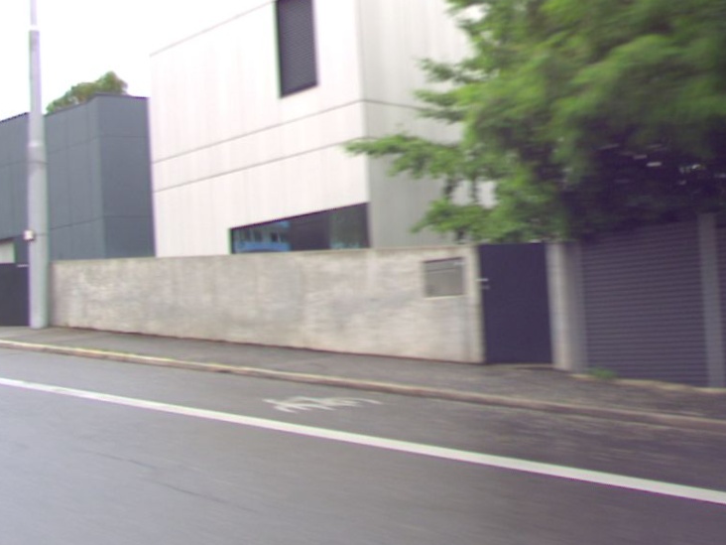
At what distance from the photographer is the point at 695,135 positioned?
10560mm

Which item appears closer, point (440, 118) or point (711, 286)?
point (711, 286)

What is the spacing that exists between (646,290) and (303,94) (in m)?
9.04

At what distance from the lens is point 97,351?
17376 mm

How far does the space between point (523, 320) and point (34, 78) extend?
13982 mm

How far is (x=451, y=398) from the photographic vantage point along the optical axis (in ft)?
34.8

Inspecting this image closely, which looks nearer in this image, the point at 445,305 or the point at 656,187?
the point at 656,187

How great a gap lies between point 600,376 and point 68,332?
529 inches

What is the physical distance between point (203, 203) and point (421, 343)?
28.3 feet

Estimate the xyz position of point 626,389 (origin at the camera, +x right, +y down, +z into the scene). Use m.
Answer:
(2.74, 1.19, 10.03)

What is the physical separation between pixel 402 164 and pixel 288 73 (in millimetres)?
4458

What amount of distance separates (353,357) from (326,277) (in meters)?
1.30

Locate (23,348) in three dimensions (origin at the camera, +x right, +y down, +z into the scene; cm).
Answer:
(-591, 131, 1891)

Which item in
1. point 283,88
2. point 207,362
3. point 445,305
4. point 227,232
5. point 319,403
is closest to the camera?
point 319,403

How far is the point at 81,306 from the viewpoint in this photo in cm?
2090

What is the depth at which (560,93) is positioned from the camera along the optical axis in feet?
29.7

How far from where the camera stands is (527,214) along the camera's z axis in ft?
47.0

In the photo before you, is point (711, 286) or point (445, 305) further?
point (445, 305)

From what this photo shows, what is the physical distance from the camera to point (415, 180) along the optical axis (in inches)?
683

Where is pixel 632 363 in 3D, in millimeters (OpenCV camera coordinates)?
(3005, 994, 10773)

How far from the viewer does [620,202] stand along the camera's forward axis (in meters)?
10.6

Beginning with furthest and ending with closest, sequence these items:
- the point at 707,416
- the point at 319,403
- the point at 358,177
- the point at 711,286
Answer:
the point at 358,177 → the point at 319,403 → the point at 711,286 → the point at 707,416

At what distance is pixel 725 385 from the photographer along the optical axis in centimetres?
986
